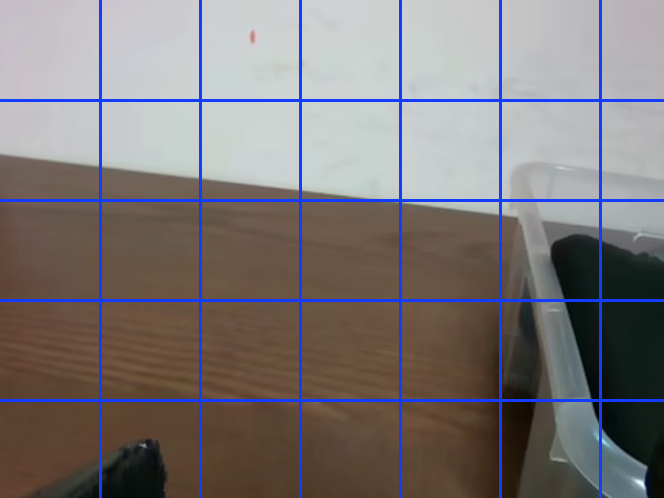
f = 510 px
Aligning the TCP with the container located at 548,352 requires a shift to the right.
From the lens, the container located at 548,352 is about 18 centimeters away.
